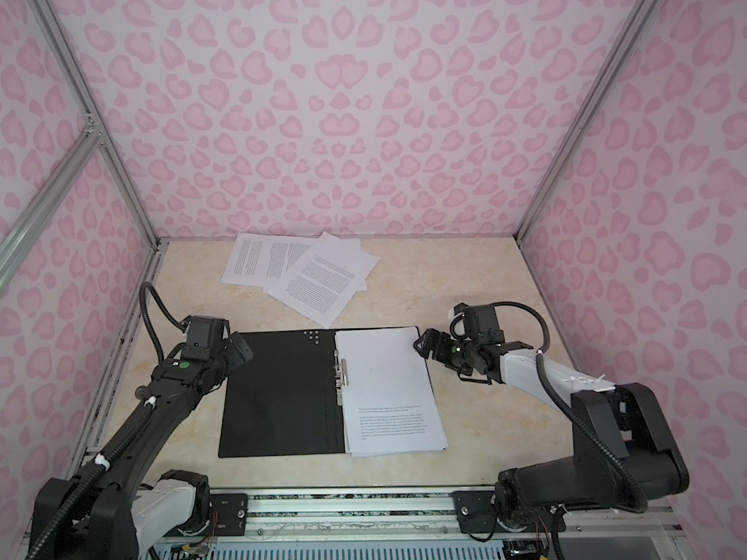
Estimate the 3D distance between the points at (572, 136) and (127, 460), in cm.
116.5
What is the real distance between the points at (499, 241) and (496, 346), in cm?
64.6
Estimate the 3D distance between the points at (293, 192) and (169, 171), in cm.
35.3
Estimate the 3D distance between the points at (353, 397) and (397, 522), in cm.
25.5
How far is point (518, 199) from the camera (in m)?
1.158
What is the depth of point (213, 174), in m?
1.091
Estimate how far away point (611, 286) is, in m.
0.909
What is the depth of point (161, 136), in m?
1.005
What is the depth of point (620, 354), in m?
0.887
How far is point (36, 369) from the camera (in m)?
0.776
